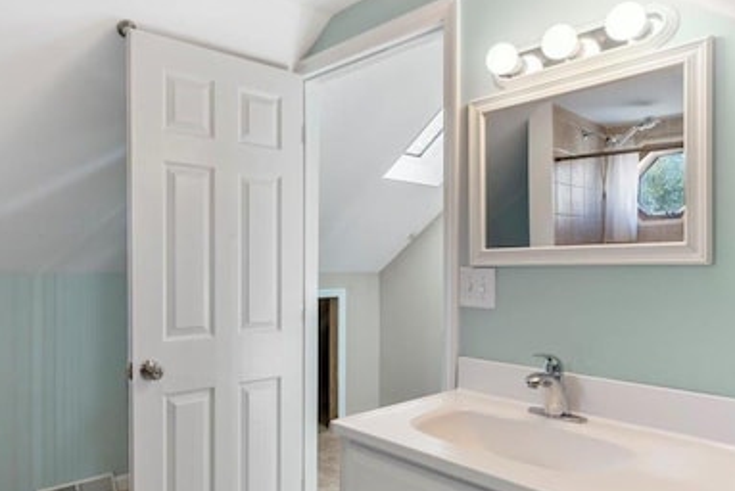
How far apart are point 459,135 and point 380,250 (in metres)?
2.06

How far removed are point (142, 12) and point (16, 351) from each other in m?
1.72

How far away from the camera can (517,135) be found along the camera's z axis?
157 cm

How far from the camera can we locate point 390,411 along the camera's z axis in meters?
1.36

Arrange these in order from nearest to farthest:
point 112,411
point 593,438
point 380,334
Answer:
1. point 593,438
2. point 112,411
3. point 380,334

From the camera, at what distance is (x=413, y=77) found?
270cm

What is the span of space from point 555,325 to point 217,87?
1.35m

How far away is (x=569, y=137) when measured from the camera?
4.83ft

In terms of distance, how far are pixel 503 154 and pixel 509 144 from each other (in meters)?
0.03

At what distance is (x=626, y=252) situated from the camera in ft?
4.41

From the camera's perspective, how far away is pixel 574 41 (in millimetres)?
1434

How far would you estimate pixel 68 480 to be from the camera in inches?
98.3

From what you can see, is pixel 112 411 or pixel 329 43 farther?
pixel 112 411

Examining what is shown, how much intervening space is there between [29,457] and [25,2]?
208 centimetres

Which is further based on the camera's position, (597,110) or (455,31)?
(455,31)

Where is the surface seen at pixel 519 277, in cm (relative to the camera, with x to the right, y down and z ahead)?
(41, 9, 156)

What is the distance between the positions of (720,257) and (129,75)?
166 cm

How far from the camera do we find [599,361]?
140 cm

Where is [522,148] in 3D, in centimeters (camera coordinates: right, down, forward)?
(42, -26, 156)

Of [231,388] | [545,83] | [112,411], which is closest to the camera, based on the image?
[545,83]

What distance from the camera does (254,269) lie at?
1.97 meters

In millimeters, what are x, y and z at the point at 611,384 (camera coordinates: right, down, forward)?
(583, 344, 1363)

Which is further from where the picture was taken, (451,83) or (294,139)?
(294,139)
